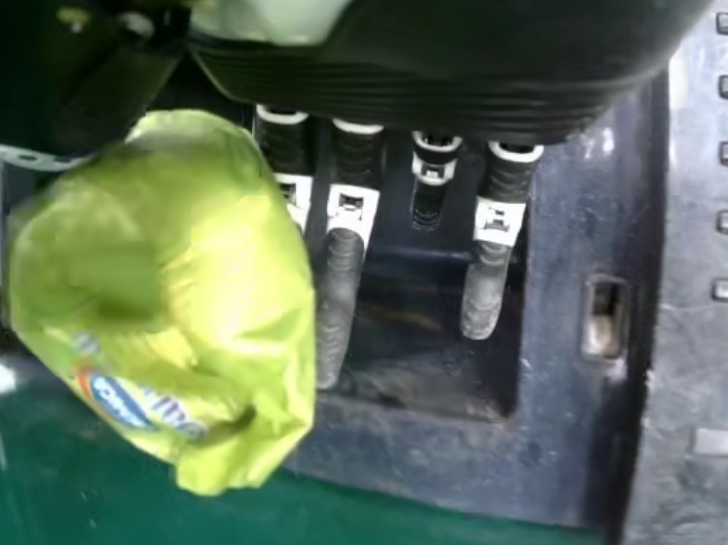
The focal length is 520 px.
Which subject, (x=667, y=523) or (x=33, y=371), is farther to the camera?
(x=33, y=371)

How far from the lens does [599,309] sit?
0.538 ft

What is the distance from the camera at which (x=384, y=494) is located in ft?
0.680

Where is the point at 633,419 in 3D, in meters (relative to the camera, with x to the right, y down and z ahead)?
(0.083, 0.048, 0.145)

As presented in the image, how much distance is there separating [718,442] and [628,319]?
52 millimetres

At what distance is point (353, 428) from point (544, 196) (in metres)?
0.116

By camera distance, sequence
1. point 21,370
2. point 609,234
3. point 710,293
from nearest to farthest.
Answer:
point 710,293, point 609,234, point 21,370

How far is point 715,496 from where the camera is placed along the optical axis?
0.124 metres

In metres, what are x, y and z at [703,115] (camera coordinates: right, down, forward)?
(0.092, -0.041, 0.117)

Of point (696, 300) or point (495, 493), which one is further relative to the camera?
point (495, 493)

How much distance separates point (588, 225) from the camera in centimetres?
16.1

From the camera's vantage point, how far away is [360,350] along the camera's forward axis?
0.206m

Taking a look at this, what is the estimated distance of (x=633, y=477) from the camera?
135 millimetres

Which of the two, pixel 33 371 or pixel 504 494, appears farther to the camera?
pixel 33 371

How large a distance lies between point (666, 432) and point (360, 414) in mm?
115

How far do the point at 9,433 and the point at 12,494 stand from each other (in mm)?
57

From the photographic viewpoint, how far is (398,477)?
201 mm

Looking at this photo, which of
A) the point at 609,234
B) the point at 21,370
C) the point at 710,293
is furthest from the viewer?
the point at 21,370

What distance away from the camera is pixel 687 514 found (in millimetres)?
127

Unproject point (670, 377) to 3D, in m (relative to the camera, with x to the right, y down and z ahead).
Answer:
(0.085, 0.031, 0.128)

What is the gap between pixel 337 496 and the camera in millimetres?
209

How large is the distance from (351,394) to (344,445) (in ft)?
0.073

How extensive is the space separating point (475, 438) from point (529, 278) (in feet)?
0.212
